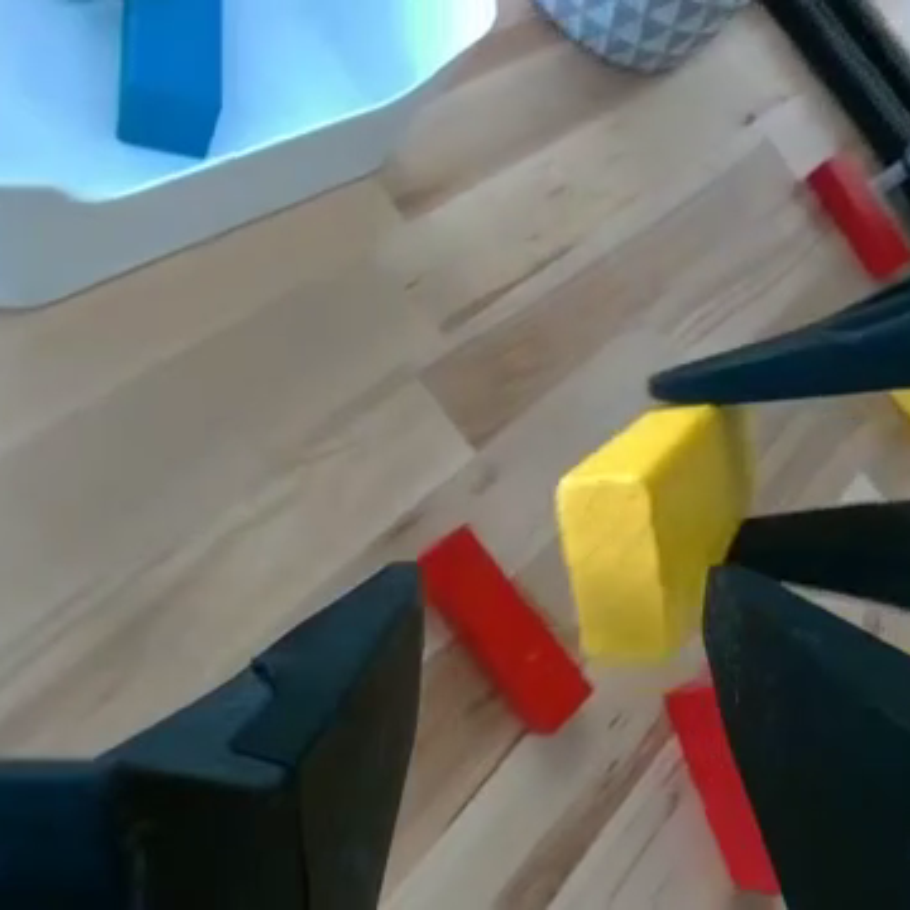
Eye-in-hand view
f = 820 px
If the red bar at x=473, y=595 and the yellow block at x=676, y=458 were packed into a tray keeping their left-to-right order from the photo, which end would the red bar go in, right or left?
left
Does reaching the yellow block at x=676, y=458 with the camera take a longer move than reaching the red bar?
no
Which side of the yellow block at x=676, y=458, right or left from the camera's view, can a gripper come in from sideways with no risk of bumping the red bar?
right
